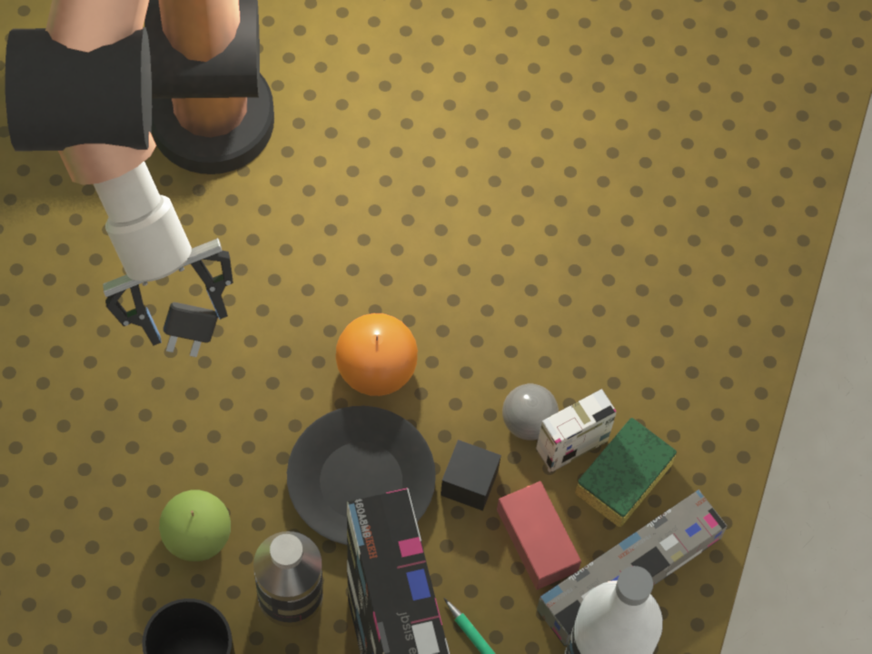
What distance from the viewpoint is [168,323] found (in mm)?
1936

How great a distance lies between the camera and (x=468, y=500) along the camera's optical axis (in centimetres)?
216.7

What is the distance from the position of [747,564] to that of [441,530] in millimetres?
856

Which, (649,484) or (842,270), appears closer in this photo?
(649,484)

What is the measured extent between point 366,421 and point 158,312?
25.1 centimetres

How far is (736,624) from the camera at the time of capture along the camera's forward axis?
2878mm

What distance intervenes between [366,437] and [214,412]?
15.7 centimetres

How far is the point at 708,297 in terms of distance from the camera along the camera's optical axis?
228.5 cm

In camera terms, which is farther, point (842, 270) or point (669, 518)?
point (842, 270)

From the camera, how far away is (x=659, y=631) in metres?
1.94

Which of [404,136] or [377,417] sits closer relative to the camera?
[377,417]

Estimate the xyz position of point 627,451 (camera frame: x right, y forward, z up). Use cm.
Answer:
(19.1, 217.2, -12.5)

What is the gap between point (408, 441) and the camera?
7.191 ft

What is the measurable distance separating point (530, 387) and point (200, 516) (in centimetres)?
35.5

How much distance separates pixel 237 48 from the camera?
216.3 centimetres

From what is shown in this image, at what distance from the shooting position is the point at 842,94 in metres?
2.39

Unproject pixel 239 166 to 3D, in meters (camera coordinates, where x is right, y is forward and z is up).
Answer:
(-0.210, 2.320, 0.171)
